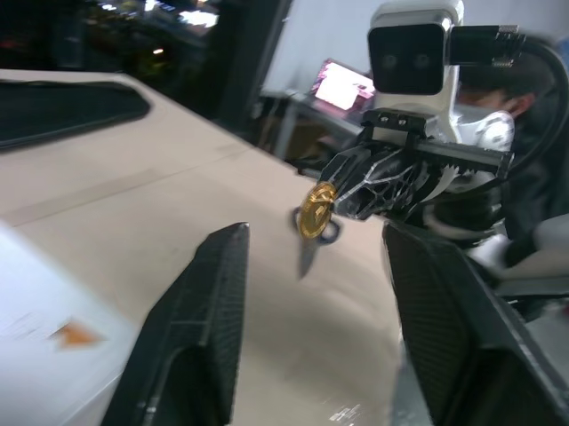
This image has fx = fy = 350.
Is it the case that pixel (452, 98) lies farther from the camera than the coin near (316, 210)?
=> Yes.
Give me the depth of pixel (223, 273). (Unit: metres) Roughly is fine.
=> 0.07 m from the camera.
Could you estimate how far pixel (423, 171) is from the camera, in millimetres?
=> About 189 mm.
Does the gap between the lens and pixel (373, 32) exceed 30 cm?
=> No.
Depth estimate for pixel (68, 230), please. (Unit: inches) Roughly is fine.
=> Estimated at 13 in.
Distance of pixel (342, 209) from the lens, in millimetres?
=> Pixel (342, 209) sits about 126 mm away.
